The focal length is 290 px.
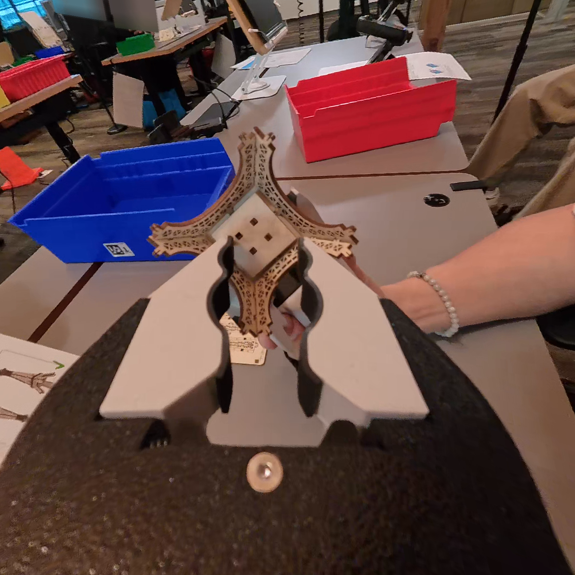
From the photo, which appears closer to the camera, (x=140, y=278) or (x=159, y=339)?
(x=159, y=339)

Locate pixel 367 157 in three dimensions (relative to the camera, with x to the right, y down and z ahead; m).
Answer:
(0.153, -0.259, 0.581)

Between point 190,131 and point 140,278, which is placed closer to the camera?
point 140,278

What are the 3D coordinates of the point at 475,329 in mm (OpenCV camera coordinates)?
(189, 42, 320)

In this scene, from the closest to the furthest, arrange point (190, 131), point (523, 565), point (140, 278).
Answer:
1. point (523, 565)
2. point (140, 278)
3. point (190, 131)

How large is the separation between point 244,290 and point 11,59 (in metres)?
5.077

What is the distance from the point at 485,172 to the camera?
1.154 meters

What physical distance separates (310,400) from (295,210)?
9.4cm

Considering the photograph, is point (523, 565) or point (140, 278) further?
point (140, 278)

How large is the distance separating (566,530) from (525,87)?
1.208 meters

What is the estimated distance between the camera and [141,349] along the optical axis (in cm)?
7.5

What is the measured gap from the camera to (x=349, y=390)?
70 millimetres

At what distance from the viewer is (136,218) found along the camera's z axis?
374mm

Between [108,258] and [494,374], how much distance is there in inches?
20.84

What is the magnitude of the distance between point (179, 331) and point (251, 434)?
0.230 metres

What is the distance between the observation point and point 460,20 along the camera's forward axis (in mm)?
3903

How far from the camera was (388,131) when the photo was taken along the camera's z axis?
572 millimetres

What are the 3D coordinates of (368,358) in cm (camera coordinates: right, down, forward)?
(2.0, 1.8, 7.8)

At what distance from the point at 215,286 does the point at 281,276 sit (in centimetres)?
5.8

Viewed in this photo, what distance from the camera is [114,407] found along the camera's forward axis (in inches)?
2.46

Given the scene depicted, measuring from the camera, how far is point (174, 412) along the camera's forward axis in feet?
0.208

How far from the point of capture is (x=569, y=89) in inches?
33.86

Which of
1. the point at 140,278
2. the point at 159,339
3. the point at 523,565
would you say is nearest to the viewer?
the point at 523,565
